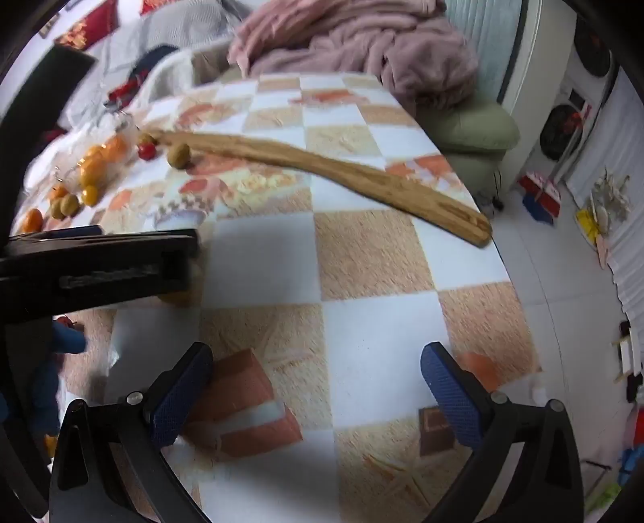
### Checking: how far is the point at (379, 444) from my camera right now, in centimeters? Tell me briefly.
About 9.0 cm from the camera.

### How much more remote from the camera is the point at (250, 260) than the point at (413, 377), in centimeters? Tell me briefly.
The point at (250, 260) sits 3.4 cm further back.

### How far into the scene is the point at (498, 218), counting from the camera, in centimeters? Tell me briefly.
The camera is 98.5 cm from the point at (498, 218).

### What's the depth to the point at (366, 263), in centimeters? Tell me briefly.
The camera is 13.8 cm from the point at (366, 263).

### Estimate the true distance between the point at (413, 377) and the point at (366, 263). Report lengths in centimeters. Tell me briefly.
My estimate is 6.7 cm.

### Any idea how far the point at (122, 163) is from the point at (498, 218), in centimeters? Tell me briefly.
It comes to 140.0 cm.

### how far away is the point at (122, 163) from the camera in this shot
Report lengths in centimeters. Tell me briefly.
Around 19.2 cm.

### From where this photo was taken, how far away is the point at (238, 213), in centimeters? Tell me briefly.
The camera is 15.9 cm from the point at (238, 213).

